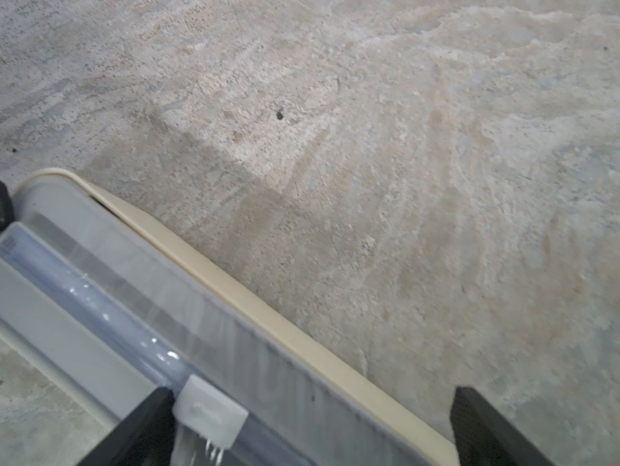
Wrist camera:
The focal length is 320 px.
Question: The white slider — how much sideways and how much up or down to line up (centimetres)? A rough figure will do.
Answer: 3 cm to the left, then 1 cm down

